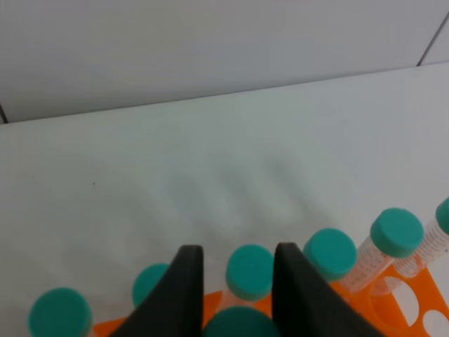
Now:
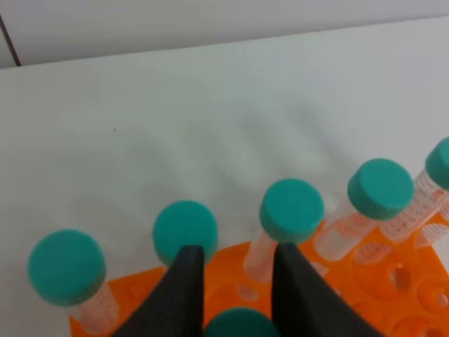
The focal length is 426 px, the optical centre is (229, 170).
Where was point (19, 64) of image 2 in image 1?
[6, 121]
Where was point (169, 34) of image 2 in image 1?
[152, 90]
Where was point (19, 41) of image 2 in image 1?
[10, 101]
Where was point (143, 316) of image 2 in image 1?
on the gripper
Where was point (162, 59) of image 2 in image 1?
[145, 114]
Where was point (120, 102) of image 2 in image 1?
[105, 157]
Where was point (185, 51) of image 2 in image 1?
[167, 106]
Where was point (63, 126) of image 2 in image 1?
[50, 182]
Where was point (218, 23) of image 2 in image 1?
[198, 80]
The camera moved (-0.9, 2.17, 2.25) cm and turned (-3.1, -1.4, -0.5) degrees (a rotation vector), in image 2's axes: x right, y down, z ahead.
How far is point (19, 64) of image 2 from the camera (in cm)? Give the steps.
Same point in image 1: (6, 121)
Lens distortion: small
Without the rotation = (6, 121) rotated by (3.1, 1.4, 0.5) degrees = (18, 96)
Disparity in y = 96 − 64 = 32 px
Pixels from centre = 96 − 170 = -74 px
Depth = (focal length × move down − pixels from centre × move ahead) / disparity = (426 × 2.17 − (-74) × 2.25) / 32 = (924.42 − (-166.5)) / 32 = 1090.92 / 32 = 34.1 cm
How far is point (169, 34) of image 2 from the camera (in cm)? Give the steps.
Same point in image 1: (152, 90)
Lens distortion: small
Without the rotation = (152, 90) rotated by (3.1, 1.4, 0.5) degrees = (163, 66)
Disparity in y = 66 − 34 = 32 px
Pixels from centre = 66 − 170 = -104 px
Depth = (focal length × move down − pixels from centre × move ahead) / disparity = (426 × 2.17 − (-104) × 2.25) / 32 = (924.42 − (-234)) / 32 = 1158.42 / 32 = 36.2 cm
